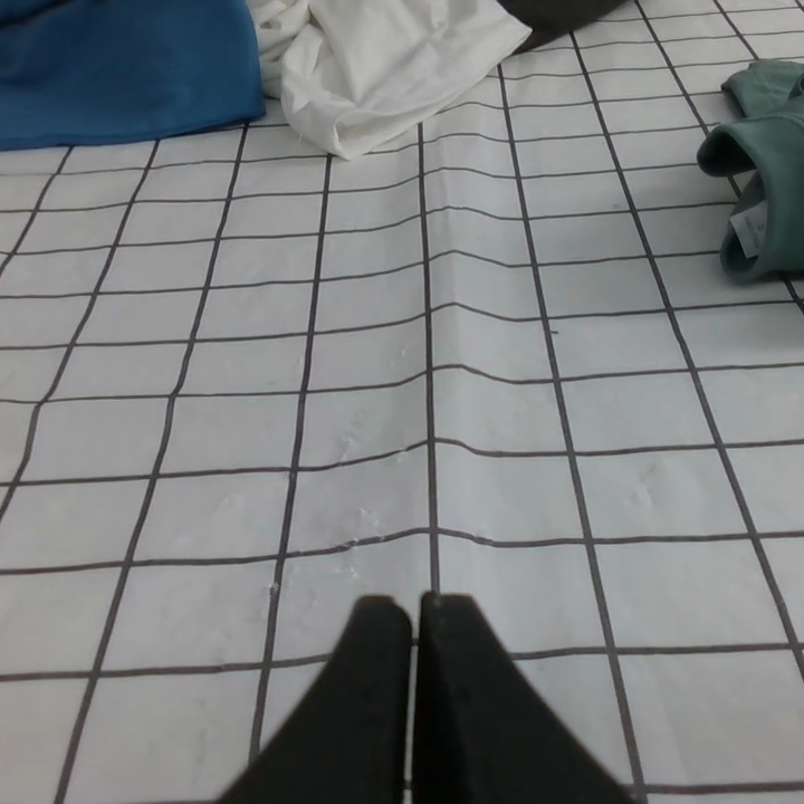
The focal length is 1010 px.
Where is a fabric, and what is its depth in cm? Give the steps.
Position in the image: (385, 57)
Edges: (283, 78), (481, 78)
Span in pixels = 481 − 283 = 198 px
Physical span ≈ 10.8 cm
Distance from the camera = focal length × physical span / span in pixels = 1010 × 10.8 / 198 = 55.1 cm
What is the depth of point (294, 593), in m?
0.293
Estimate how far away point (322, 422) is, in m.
0.352
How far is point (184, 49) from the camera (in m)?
0.556
